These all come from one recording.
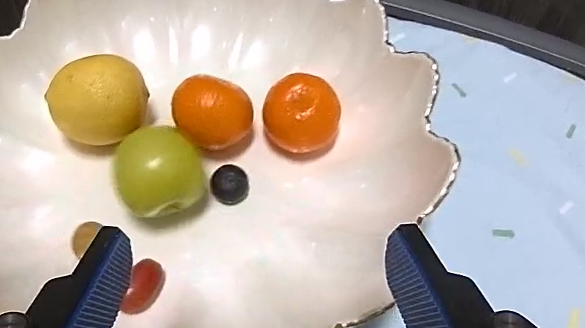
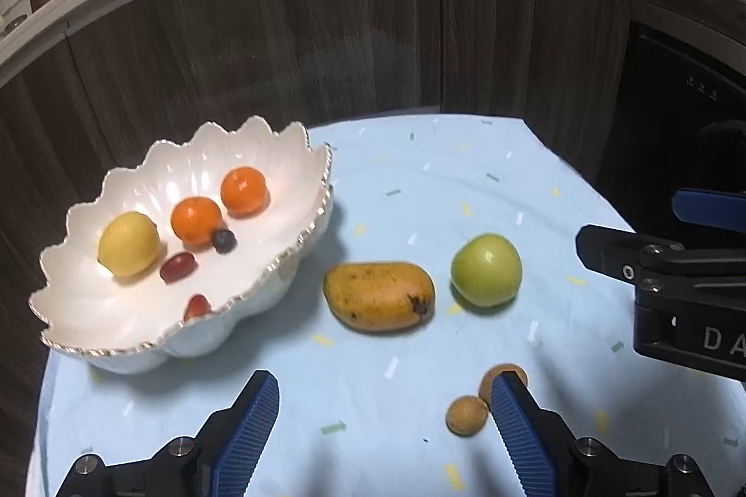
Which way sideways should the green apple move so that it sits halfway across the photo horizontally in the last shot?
left
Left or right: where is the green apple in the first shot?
left
